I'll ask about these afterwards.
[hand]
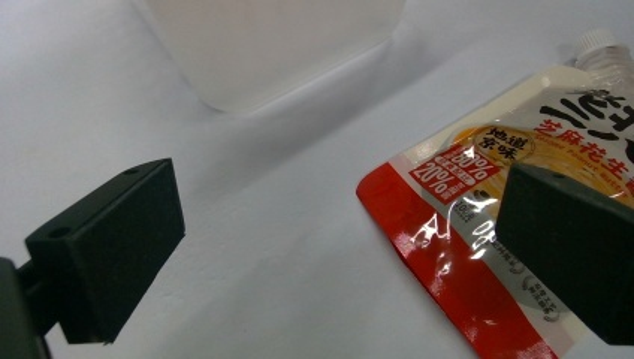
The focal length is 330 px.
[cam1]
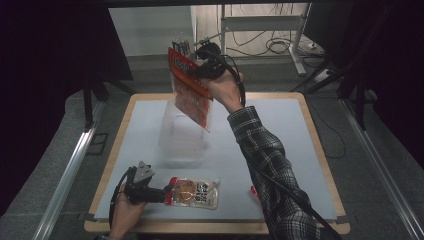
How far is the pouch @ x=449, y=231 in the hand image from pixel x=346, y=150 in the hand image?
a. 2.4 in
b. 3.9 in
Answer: a
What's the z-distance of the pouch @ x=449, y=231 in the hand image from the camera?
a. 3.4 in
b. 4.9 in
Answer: b
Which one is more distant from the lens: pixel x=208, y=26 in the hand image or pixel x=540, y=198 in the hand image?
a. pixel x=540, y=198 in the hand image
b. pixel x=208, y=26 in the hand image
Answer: b
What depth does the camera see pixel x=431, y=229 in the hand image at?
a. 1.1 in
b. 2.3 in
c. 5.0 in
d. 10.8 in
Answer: c
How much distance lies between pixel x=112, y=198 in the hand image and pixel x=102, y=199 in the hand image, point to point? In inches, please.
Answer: 0.1 in
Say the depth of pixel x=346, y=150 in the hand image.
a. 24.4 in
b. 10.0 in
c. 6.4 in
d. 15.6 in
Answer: c
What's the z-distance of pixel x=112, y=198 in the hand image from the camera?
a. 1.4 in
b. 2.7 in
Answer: b
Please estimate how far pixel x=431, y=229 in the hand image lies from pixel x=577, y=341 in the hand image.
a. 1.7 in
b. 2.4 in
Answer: b
